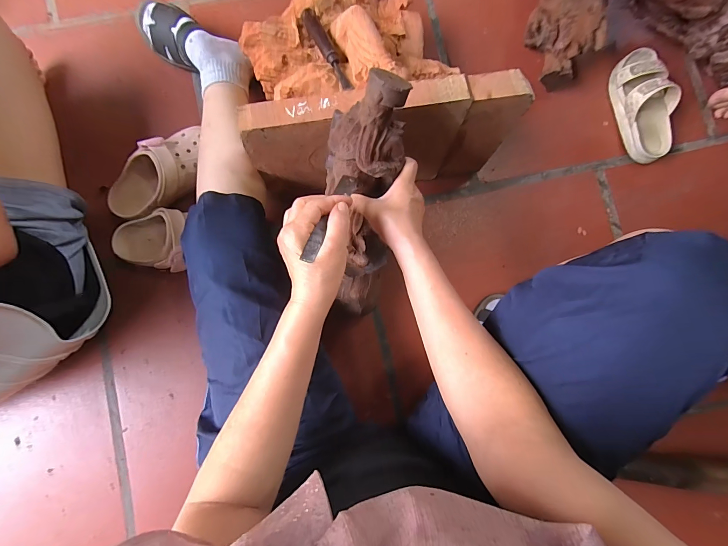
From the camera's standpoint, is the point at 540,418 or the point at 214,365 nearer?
the point at 540,418

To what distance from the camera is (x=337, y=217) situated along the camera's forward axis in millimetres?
337

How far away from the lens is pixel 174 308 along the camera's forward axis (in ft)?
2.066

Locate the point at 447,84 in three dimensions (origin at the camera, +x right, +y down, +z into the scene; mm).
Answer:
(114, -255, 444)

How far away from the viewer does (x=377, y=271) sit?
0.539m

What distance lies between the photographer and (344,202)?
0.353 m

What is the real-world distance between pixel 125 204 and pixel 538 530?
745 mm

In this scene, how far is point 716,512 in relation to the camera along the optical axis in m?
0.604

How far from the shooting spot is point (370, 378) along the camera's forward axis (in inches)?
24.42

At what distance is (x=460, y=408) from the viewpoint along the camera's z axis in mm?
300

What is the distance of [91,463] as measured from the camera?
1.968ft

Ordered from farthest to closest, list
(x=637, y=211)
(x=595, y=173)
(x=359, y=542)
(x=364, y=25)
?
(x=637, y=211)
(x=595, y=173)
(x=364, y=25)
(x=359, y=542)

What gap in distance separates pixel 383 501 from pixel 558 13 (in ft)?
2.704

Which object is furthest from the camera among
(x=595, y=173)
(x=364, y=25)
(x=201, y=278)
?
(x=595, y=173)

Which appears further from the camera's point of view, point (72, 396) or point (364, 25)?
point (72, 396)

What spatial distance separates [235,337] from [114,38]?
711 mm

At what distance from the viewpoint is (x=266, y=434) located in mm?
296

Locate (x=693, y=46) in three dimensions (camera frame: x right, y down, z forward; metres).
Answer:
(0.665, -0.456, 0.663)

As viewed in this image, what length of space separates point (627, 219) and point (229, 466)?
0.939m

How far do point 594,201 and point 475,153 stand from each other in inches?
11.56

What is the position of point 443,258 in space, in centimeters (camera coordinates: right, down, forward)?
(16.3, -2.9, 66.2)

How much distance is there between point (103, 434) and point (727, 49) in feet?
4.524

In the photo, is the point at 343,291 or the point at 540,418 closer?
the point at 540,418
